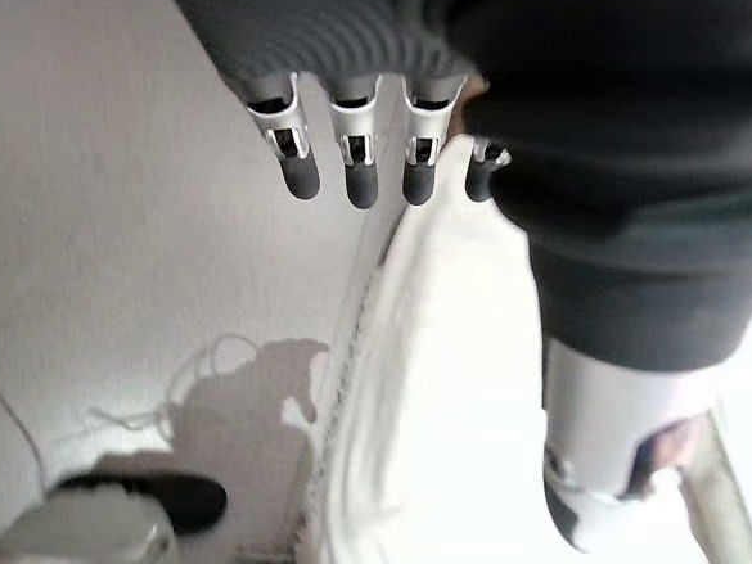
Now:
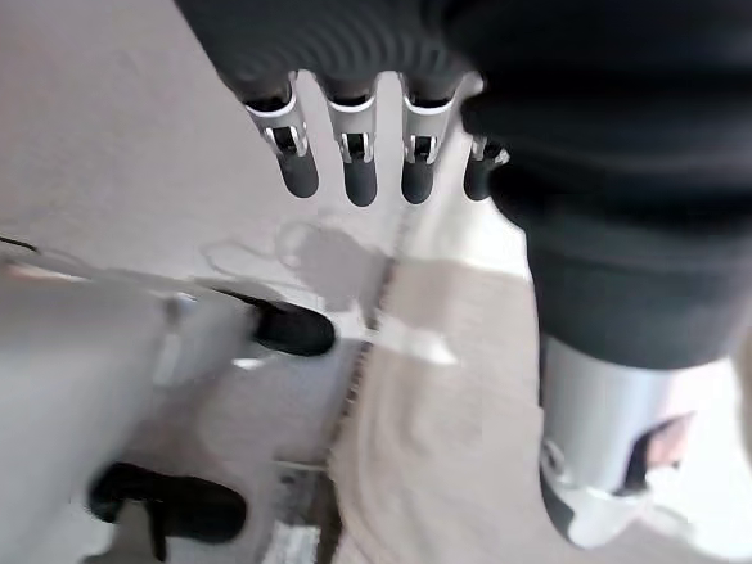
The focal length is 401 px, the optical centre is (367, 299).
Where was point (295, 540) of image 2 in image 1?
out of view
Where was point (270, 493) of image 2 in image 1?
out of view
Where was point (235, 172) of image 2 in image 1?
[122, 240]
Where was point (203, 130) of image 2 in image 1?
[90, 200]
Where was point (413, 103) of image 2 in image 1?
on the gripper
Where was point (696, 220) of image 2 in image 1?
on the gripper
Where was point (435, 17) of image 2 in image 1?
on the gripper
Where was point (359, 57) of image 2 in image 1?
on the gripper
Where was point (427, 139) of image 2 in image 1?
on the gripper
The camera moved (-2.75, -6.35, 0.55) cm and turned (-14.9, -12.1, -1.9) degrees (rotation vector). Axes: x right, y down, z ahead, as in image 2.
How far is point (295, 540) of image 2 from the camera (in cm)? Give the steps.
Match in image 1: out of view, so can't triangulate
Depth by eye ≈ 57.0 cm
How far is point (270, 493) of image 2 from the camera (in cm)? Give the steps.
Match in image 1: out of view, so can't triangulate
Depth by eye ≈ 57.8 cm
